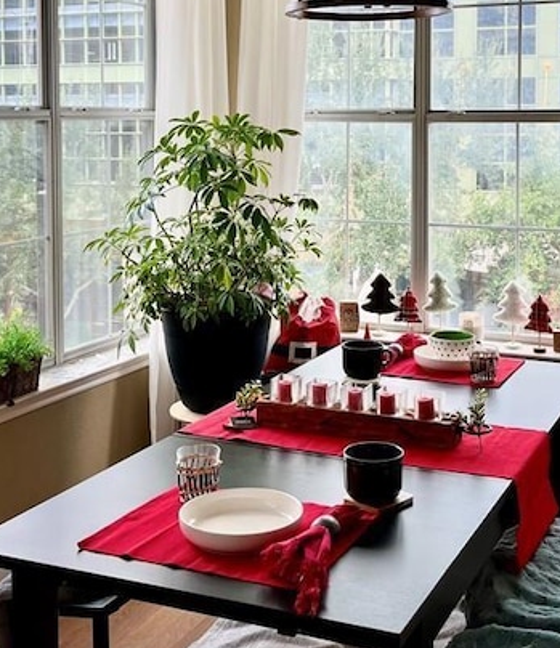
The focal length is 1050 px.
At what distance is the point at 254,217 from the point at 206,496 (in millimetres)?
2023

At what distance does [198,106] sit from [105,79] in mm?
394

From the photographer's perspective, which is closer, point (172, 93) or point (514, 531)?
point (514, 531)

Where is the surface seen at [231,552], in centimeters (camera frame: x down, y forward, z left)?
(38, 180, 8)

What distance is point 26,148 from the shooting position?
12.2ft

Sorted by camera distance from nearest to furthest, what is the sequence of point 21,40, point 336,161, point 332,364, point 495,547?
point 495,547 → point 332,364 → point 21,40 → point 336,161

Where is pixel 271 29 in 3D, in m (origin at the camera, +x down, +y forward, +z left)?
(-1.22, 4.26, 0.04)

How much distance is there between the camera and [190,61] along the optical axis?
4.22m

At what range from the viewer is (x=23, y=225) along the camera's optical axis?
12.3ft

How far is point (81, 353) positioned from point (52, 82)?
41.1 inches

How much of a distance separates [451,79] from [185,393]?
166 cm

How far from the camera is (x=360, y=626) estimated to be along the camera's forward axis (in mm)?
1558

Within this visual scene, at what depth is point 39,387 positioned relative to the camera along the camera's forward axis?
3.72 m

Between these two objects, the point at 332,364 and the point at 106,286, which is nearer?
the point at 332,364

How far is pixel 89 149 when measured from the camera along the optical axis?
4.05m

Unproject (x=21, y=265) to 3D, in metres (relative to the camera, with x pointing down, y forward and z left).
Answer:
(-0.21, 3.78, 0.92)

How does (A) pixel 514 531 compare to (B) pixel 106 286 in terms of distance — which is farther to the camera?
(B) pixel 106 286

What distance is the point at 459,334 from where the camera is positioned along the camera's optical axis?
299 cm

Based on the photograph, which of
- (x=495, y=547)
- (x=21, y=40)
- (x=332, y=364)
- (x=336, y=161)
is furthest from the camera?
(x=336, y=161)

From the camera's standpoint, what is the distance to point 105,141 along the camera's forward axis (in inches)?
163

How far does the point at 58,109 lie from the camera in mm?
3824

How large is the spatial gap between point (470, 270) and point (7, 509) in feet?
6.55

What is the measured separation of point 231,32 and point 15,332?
171 centimetres
